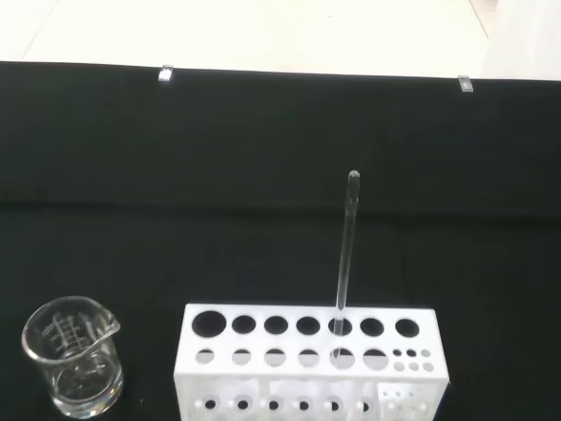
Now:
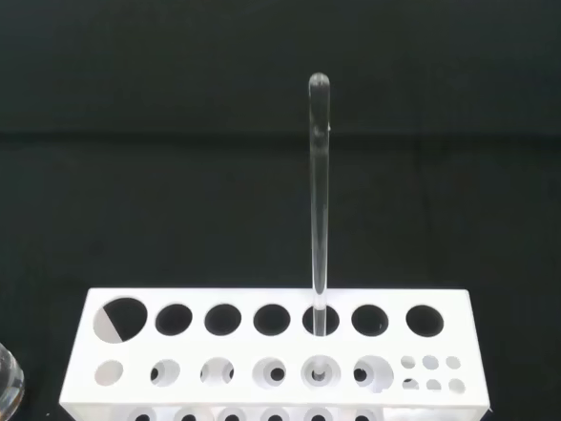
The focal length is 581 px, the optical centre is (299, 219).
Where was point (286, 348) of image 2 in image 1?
[318, 343]
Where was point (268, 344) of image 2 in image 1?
[306, 340]
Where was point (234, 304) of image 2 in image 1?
[282, 316]
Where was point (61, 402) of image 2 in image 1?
[175, 374]
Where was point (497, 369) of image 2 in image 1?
[456, 373]
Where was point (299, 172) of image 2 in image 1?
[312, 236]
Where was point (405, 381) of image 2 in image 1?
[396, 363]
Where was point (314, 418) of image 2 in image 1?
[330, 403]
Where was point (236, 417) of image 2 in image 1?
[276, 402]
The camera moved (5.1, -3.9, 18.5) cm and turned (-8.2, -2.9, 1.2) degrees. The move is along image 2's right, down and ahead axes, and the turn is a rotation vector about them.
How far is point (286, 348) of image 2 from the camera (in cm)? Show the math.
Match in image 1: (318, 343)
Lens distortion: small
Without the rotation = (318, 343) rotated by (8.2, 2.9, -1.2) degrees = (349, 258)
Shift in y = 258 − 348 = -90 px
Pixels from centre = 258 − 219 = 39 px
Depth = (focal length × move down − pixels from centre × move ahead) ÷ shift = (581 × (-3.9) − 39 × 18.5) ÷ (-90) = (-2265.9 − 721.5) ÷ (-90) = -2987.4 ÷ (-90) = 33.2 cm
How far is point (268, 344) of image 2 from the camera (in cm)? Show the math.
Match in image 1: (306, 340)
Lens distortion: small
Without the rotation = (306, 340) rotated by (8.2, 2.9, -1.2) degrees = (337, 255)
Shift in y = 255 − 344 = -89 px
Pixels from centre = 255 − 219 = 36 px
Depth = (focal length × move down − pixels from centre × move ahead) ÷ shift = (581 × (-3.9) − 36 × 18.5) ÷ (-89) = (-2265.9 − 666) ÷ (-89) = -2931.9 ÷ (-89) = 32.9 cm
